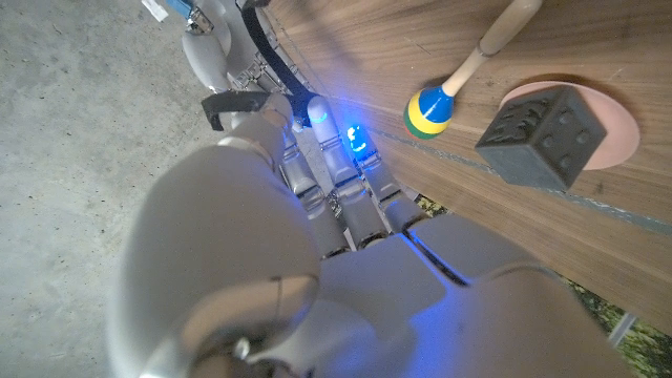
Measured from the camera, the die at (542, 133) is 7.0 inches away.
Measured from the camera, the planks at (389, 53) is 12.4 inches away.
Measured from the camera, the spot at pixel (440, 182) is 20.7 inches away.
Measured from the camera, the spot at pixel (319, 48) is 18.1 inches away.
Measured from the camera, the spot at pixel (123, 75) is 23.5 inches away.
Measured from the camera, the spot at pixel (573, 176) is 7.3 inches away.
